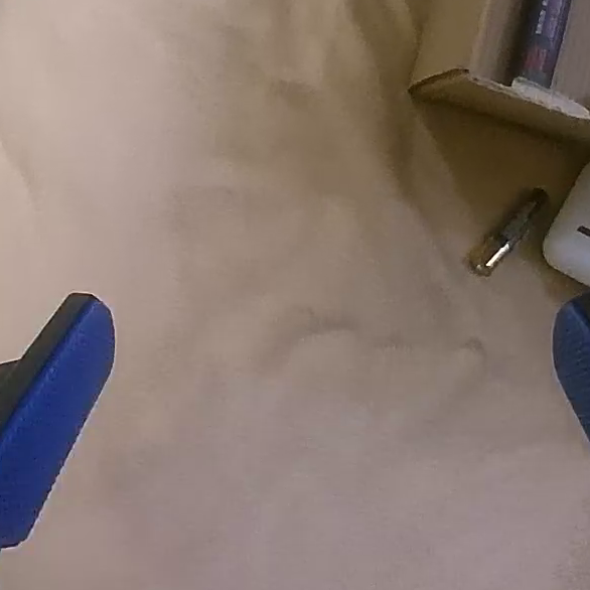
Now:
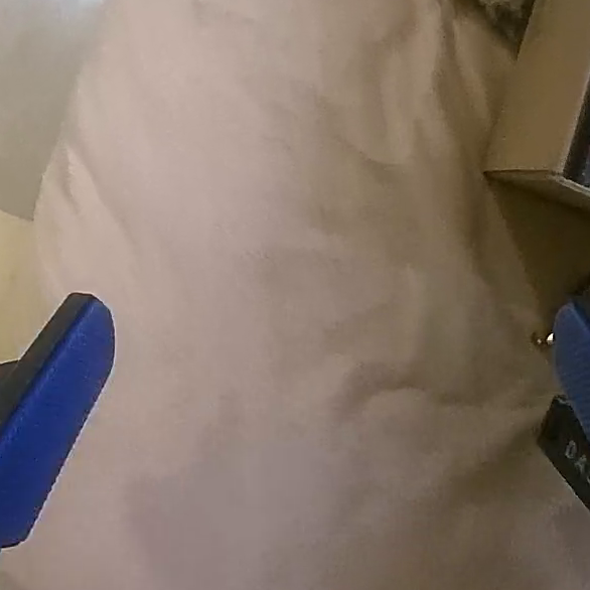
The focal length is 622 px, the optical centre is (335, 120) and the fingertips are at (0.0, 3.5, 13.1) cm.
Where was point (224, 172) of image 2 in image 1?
[127, 111]
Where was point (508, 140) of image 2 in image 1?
[433, 53]
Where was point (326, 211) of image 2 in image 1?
[237, 143]
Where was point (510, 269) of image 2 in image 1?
[441, 191]
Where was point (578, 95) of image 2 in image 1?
out of view
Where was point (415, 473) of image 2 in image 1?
[352, 425]
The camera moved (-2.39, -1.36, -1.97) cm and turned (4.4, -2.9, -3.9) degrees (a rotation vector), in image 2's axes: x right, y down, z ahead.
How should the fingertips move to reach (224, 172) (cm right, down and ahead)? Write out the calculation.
Same point in image 1: (127, 111)
Lens distortion: too large to triangulate
Estimated depth ≈ 26.7 cm
Right of the camera ≈ -4.9 cm
Down from the camera ≈ 2.3 cm
From the fingertips = (right, down, depth) - fingertips = (-4.9, 2.3, 26.7) - (0.0, 3.5, 13.1) = (-4.9, -1.2, 13.6) cm
If I closed now, would that point be between the fingertips? no
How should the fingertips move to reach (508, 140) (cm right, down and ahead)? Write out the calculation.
Same point in image 1: (433, 53)
Lens distortion: too large to triangulate
Estimated depth ≈ 25.1 cm
Right of the camera ≈ 7.2 cm
Down from the camera ≈ 0.8 cm
From the fingertips = (right, down, depth) - fingertips = (7.2, 0.8, 25.1) - (0.0, 3.5, 13.1) = (7.2, -2.7, 12.0) cm
If I closed now, would that point be between the fingertips? no
